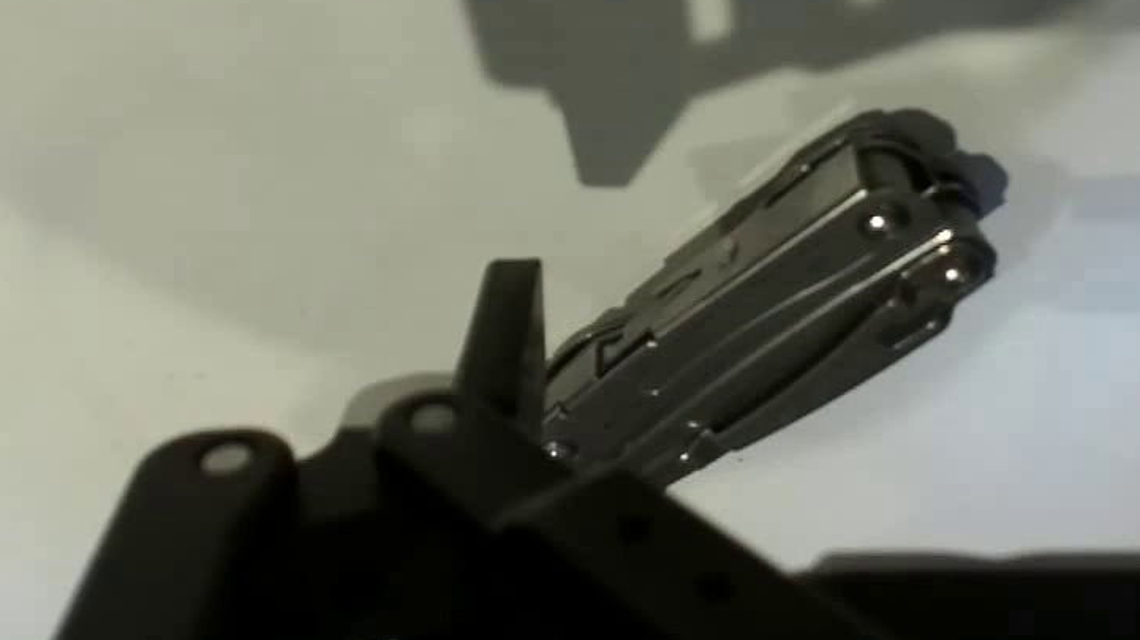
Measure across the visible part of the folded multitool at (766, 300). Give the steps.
True size ≈ 3.4 cm
Opposite edges: (707, 227), (842, 392)
Apparent size = sqrt((842 - 707)^2 + (392 - 227)^2) = 213 px
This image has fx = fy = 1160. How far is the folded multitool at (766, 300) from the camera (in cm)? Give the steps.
Distance = focal length * true size / apparent size = 1160 * 3.4 / 213 = 18.5 cm
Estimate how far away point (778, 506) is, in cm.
25.8
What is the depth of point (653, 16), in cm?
16.3
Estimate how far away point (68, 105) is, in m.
0.176
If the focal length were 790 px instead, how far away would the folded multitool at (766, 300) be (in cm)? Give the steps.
Distance = focal length * true size / apparent size = 790 * 3.4 / 213 = 12.6 cm
